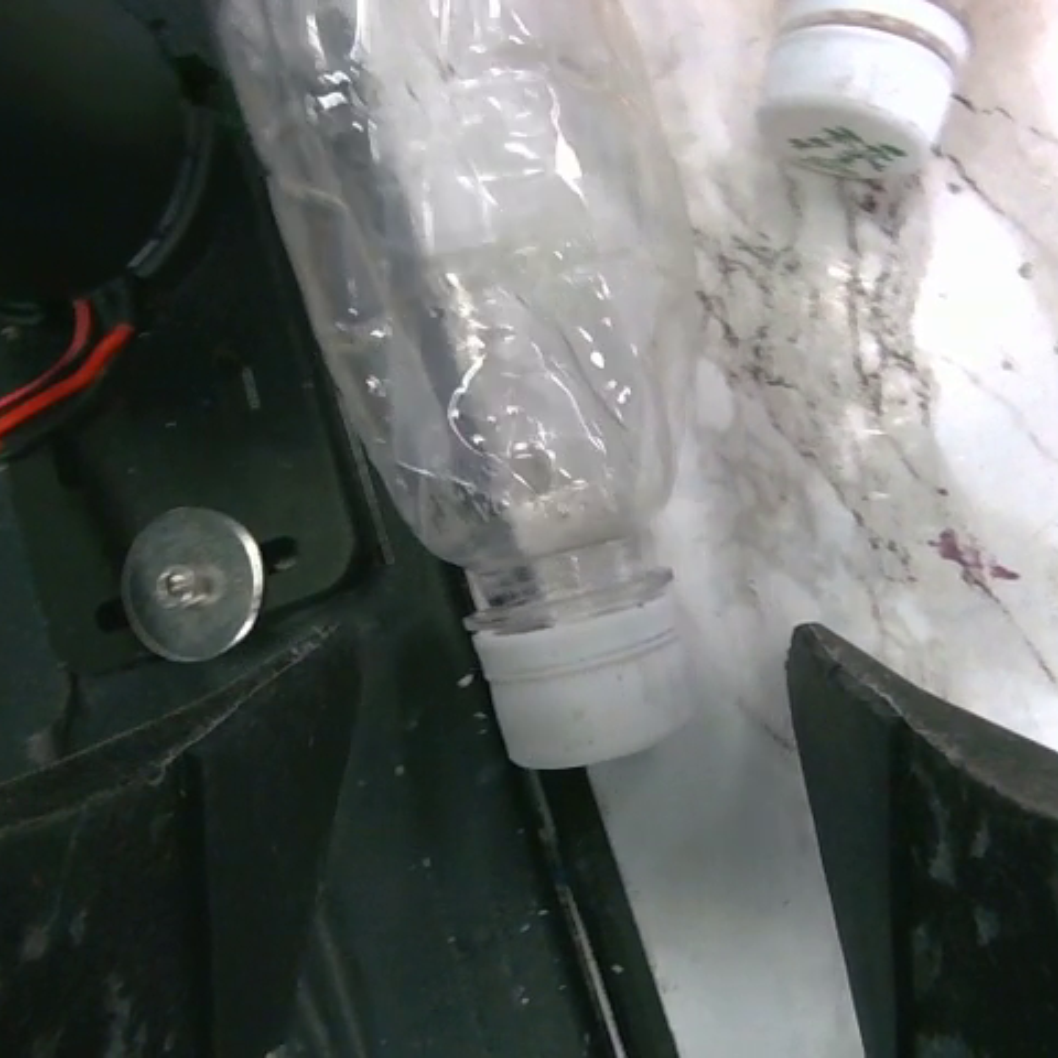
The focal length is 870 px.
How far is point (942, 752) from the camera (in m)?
0.09
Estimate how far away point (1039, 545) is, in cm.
14.6
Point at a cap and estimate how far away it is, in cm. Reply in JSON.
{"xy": [858, 82], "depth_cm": 12.7}
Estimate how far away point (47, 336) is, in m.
0.18
